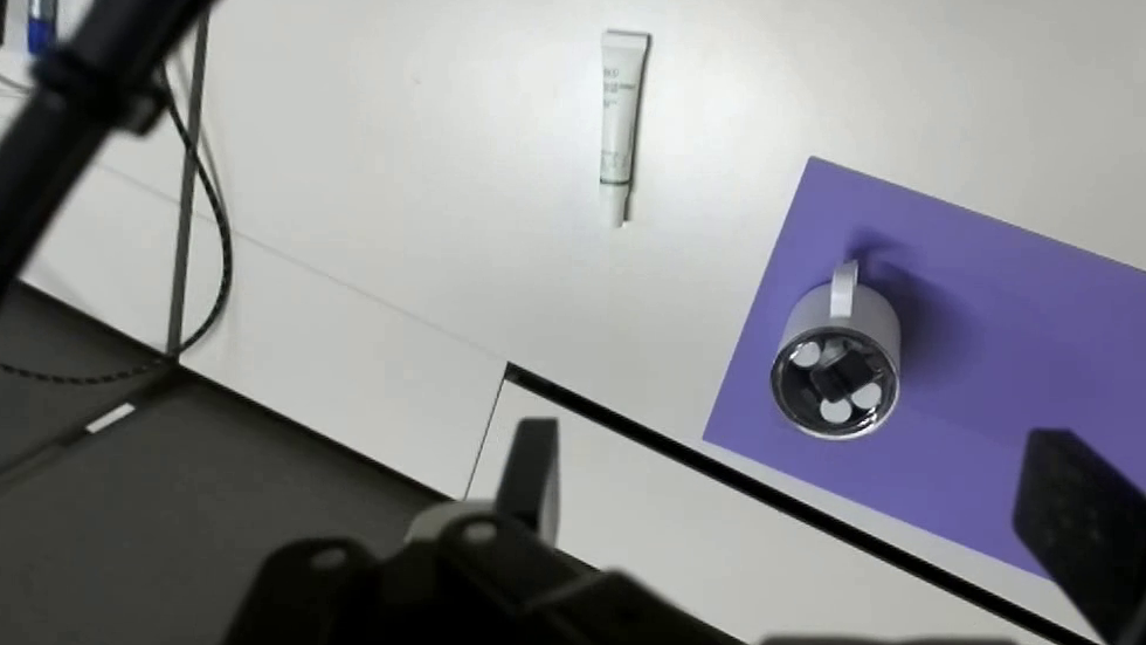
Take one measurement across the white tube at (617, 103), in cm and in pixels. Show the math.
Actual size ≈ 13.1 cm
Edges: (604, 208), (627, 33)
Apparent size = sqrt((627 - 604)^2 + (208 - 33)^2) = 177 px
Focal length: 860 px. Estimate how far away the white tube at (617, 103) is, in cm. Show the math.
Distance = focal length * actual size / apparent size = 860 * 13.1 / 177 = 63.6 cm
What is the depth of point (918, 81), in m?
0.58
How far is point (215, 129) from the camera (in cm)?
76.6
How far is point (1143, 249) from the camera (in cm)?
58.2
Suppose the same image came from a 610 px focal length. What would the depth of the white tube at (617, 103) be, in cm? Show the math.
Distance = focal length * actual size / apparent size = 610 * 13.1 / 177 = 45.1 cm
